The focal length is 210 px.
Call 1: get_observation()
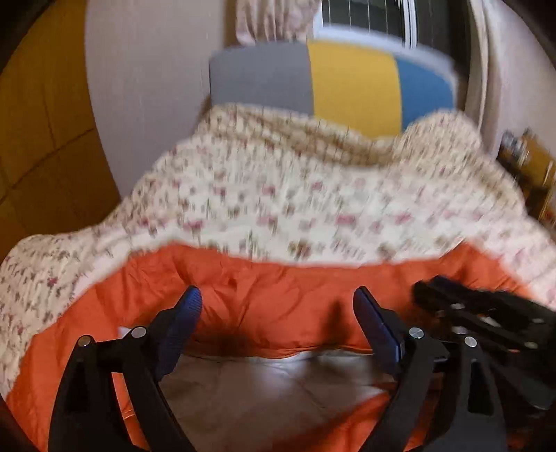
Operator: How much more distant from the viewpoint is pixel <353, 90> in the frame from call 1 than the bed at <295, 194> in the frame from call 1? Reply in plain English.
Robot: About 21.9 cm further away.
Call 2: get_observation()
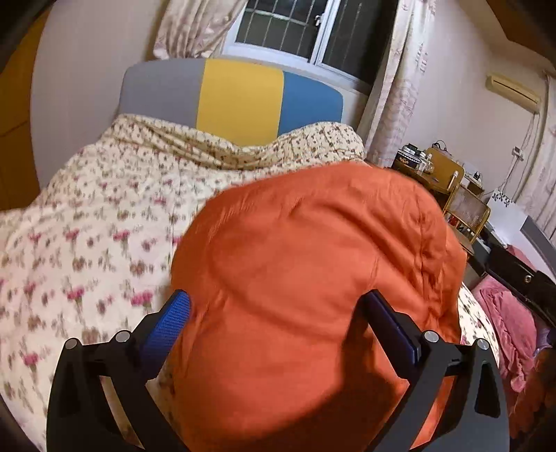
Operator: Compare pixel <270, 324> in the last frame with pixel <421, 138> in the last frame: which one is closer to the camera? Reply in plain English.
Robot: I'd say pixel <270, 324> in the last frame.
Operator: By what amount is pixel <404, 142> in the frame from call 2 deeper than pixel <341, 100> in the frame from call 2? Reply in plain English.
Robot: 53.1 cm, approximately.
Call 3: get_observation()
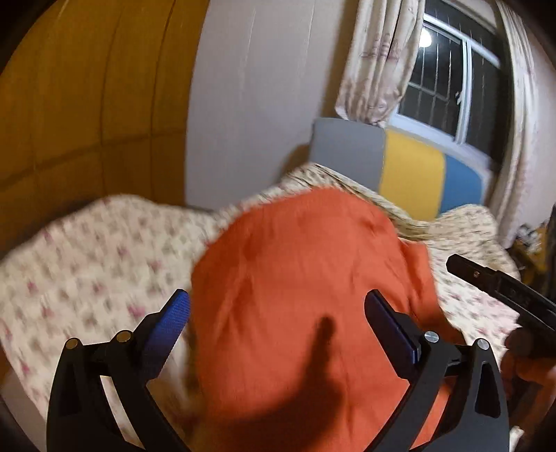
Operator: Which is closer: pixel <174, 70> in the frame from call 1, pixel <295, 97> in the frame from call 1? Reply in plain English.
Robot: Going with pixel <295, 97> in the frame from call 1.
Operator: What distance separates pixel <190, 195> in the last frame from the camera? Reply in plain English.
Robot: Looks like 167.2 cm.
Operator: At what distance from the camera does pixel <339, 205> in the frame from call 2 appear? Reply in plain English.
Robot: About 11.3 cm from the camera.
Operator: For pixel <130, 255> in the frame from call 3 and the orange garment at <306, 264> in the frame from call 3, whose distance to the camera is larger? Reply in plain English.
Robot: Pixel <130, 255> in the frame from call 3 is the farther one.
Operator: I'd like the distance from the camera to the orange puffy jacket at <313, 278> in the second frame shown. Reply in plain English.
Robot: It's 10.1 cm away.
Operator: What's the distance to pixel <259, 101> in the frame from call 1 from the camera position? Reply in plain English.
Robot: I'd say 66.7 cm.
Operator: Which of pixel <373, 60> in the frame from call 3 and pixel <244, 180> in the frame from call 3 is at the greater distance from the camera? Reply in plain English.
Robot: Probably pixel <244, 180> in the frame from call 3.
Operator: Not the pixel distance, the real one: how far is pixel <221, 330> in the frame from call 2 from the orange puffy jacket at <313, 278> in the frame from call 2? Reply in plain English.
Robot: About 5.1 cm.
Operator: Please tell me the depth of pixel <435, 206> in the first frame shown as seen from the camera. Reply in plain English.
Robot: The camera is 39.2 cm from pixel <435, 206> in the first frame shown.
